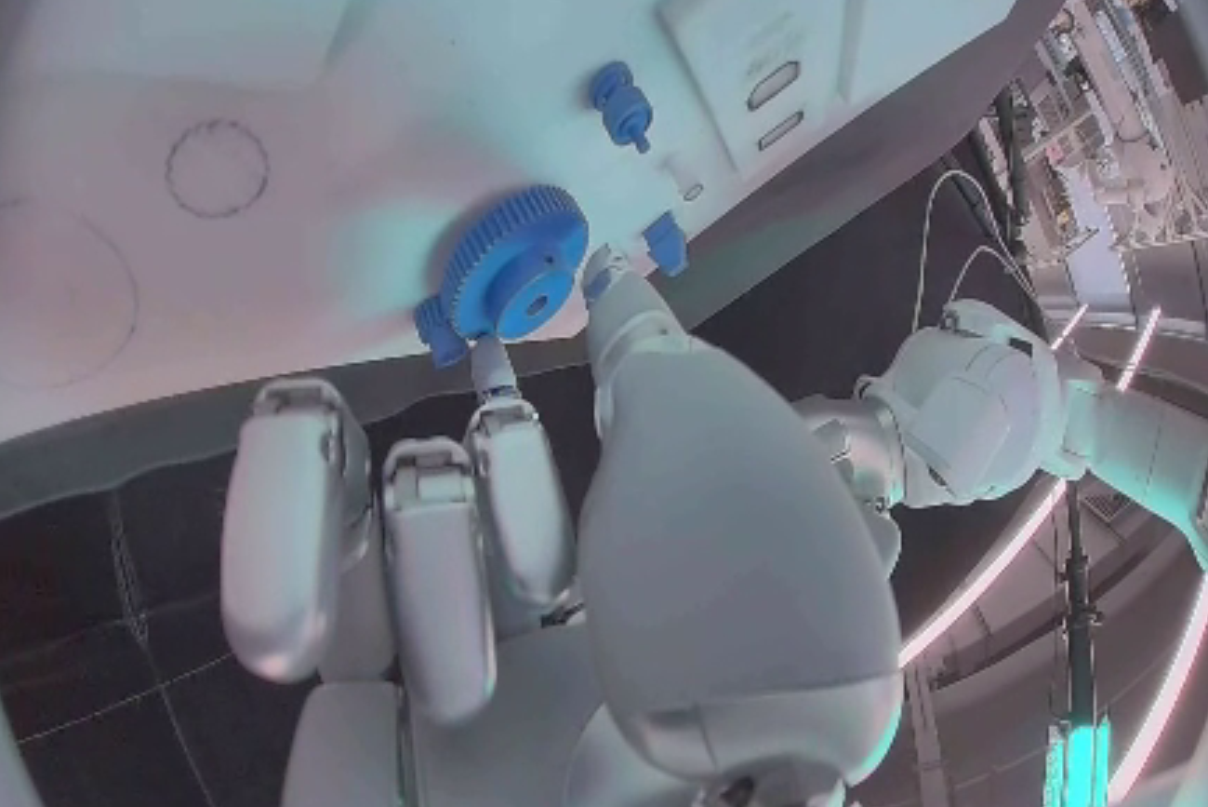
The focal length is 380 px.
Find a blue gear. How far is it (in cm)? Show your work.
Pixel: (511, 272)
Edges: (454, 328), (576, 206)
Apparent size = √((576 − 454)² + (328 − 206)²) = 173 px
Actual size ≈ 6.1 cm
Depth = focal length × actual size ÷ apparent size = 380 × 6.1 ÷ 173 = 13.4 cm
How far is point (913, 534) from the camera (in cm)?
89.2
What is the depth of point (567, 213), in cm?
13.3
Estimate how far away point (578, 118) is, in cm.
11.1
